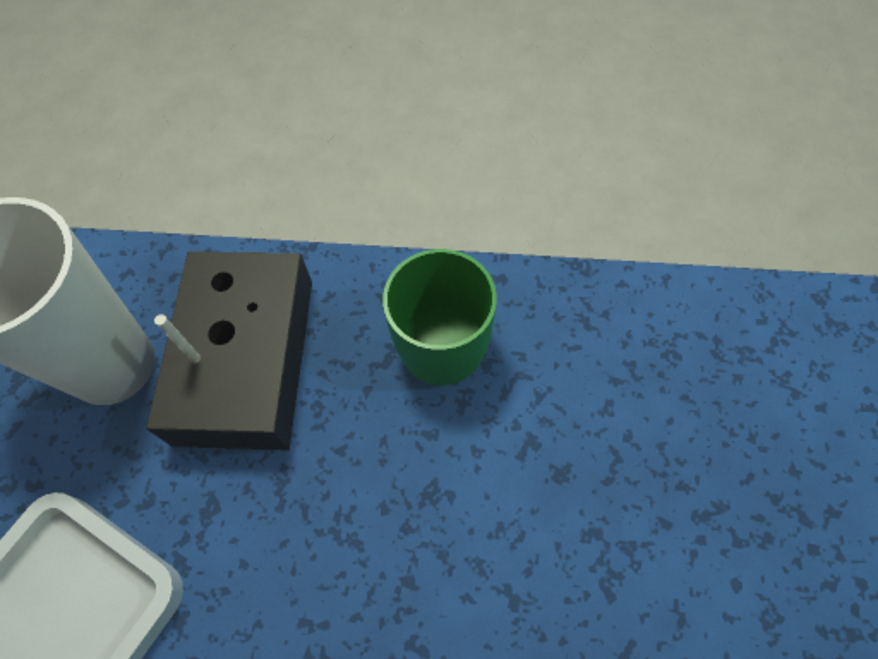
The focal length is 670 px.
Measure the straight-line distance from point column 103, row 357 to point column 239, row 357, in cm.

6cm

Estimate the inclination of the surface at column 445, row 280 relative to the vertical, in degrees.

3°

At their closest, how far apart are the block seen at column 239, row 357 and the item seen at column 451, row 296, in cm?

5cm

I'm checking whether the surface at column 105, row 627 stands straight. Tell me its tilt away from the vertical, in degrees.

90°

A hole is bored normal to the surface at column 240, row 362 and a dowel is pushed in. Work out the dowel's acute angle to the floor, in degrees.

90°

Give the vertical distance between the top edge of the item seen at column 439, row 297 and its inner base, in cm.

5cm

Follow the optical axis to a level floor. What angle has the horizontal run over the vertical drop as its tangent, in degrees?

25°

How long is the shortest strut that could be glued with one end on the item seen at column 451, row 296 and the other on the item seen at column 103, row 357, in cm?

13cm

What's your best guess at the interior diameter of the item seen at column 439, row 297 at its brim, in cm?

5cm

